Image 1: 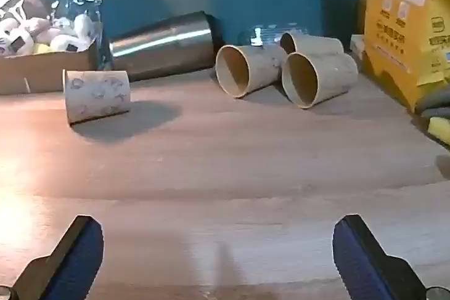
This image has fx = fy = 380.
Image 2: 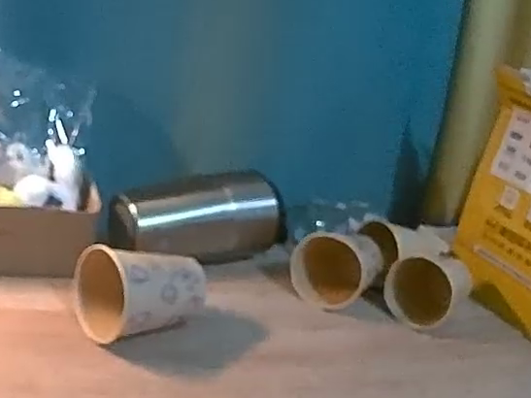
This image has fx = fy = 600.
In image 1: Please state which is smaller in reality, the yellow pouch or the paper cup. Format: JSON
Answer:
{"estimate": "paper cup"}
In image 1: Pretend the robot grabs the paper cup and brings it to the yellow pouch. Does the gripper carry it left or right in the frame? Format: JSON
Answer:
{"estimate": "right"}
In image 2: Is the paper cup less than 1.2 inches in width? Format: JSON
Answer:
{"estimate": false}
